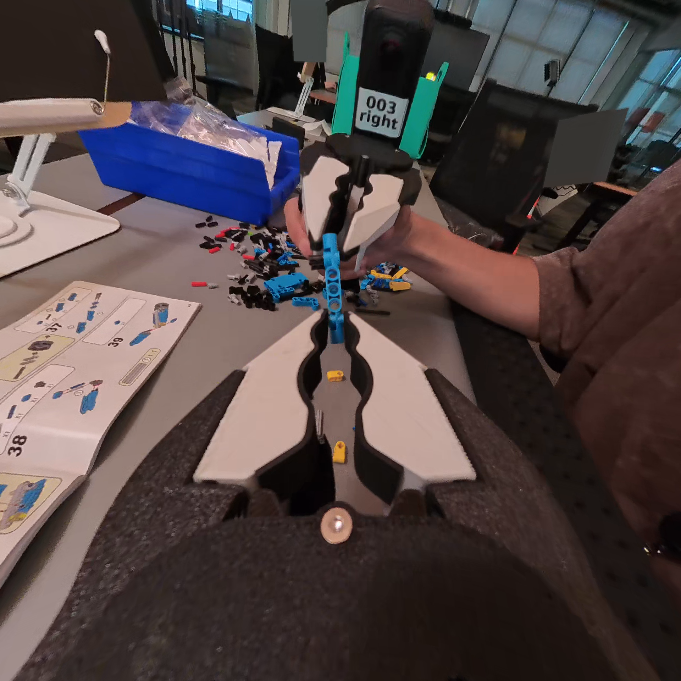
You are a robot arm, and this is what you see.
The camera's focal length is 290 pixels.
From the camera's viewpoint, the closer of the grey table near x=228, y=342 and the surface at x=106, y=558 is the surface at x=106, y=558.
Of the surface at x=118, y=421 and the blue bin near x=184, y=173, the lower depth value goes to the surface at x=118, y=421.
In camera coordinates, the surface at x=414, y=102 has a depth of 1.122 meters.
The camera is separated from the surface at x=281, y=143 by 0.553 meters.
